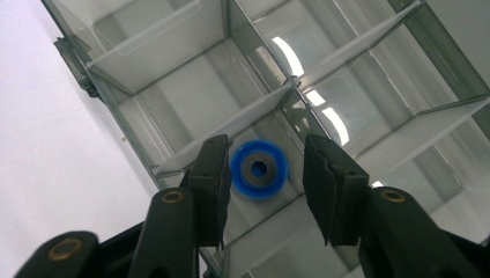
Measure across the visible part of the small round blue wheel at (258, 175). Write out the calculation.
Physical size ≈ 2.7 cm
Endpoints: (258, 140), (258, 198)
Size in the image = 198 - 140 = 58 px
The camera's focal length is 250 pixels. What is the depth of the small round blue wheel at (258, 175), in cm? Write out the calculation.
Distance from the camera = focal length * physical size / size in the image = 250 * 2.7 / 58 = 11.6 cm
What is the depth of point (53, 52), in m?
0.14
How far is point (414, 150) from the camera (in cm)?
9.9
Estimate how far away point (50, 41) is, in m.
0.14
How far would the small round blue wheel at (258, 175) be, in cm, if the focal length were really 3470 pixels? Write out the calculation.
Distance from the camera = focal length * physical size / size in the image = 3470 * 2.7 / 58 = 161.5 cm
